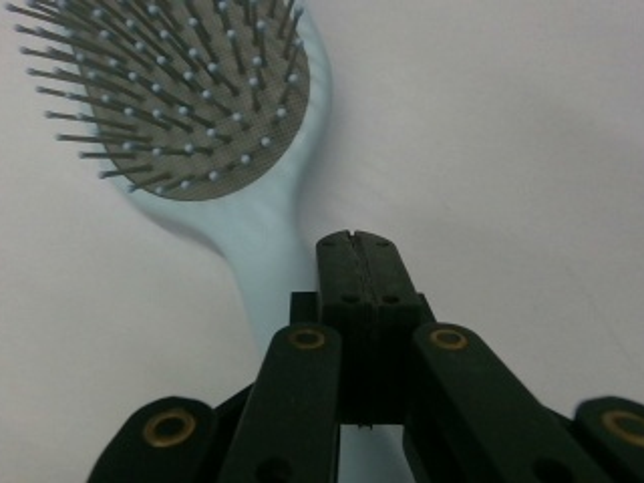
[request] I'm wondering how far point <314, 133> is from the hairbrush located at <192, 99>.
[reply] 3.3 centimeters.
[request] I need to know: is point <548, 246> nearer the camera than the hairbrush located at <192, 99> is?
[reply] No.
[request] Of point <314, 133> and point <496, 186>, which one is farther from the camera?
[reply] Point <496, 186>.
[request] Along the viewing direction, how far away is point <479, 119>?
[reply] 14.4 centimeters.
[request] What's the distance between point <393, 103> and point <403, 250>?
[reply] 4.8 centimeters.
